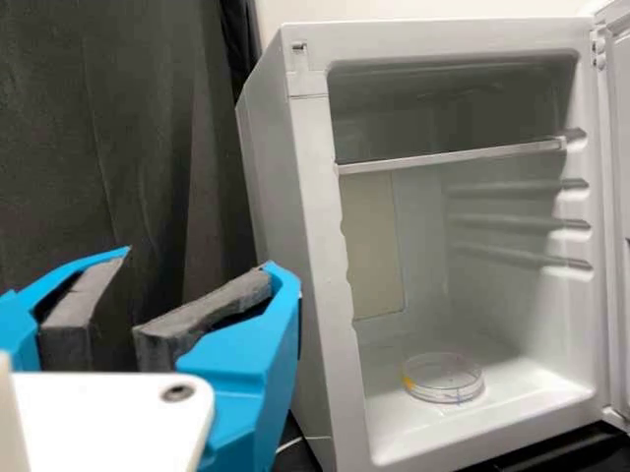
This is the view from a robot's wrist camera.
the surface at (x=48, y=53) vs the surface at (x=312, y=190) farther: the surface at (x=48, y=53)
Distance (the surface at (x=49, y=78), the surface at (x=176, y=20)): 0.163 metres
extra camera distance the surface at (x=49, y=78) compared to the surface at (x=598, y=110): 0.125 metres
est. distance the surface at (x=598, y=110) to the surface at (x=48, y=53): 0.576 metres
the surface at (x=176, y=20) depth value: 0.547 metres
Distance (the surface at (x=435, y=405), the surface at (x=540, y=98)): 0.297 metres
